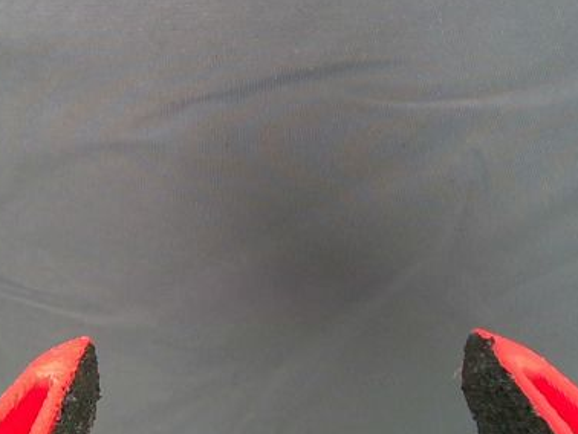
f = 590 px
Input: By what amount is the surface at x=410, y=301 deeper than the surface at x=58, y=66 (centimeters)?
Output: 5.7 cm
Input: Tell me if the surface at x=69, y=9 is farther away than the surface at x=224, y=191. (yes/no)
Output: No
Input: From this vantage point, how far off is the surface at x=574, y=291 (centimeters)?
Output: 30.3 cm
